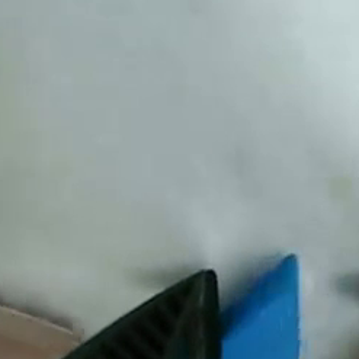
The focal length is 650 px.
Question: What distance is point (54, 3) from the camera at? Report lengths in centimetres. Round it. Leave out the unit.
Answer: 11

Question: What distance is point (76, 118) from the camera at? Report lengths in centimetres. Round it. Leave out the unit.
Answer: 12

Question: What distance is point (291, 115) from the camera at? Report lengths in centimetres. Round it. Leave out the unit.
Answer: 11

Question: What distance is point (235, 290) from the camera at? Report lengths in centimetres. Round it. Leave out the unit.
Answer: 13

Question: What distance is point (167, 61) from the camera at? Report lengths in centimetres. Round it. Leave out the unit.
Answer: 11

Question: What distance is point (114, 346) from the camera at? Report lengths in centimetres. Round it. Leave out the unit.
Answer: 11

